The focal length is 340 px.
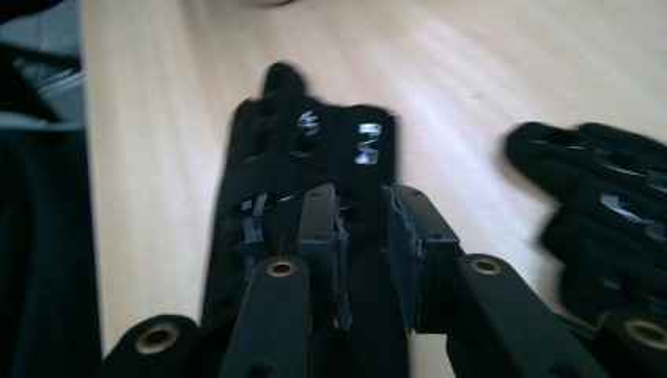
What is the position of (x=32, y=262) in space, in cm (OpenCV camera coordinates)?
(-17.3, 4.2, 19.5)

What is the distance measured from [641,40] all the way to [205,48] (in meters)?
0.277

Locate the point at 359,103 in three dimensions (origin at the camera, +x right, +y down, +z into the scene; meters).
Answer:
(0.016, -0.052, 0.207)

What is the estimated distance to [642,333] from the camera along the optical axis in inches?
2.15

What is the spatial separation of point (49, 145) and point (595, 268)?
0.377 meters

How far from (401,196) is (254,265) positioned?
0.078 metres

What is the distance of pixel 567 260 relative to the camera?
14.5cm

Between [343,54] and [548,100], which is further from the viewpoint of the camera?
[343,54]

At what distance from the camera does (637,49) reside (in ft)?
0.635

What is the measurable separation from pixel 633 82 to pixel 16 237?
362 mm

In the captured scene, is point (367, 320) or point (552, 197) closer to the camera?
point (367, 320)

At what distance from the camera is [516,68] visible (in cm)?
20.1

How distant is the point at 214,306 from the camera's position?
142 mm

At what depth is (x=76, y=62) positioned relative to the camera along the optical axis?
1297 mm

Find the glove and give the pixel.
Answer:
(315,180)

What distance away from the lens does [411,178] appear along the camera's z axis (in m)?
0.180

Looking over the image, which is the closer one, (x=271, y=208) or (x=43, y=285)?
(x=271, y=208)

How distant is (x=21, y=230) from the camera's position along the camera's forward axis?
0.204m
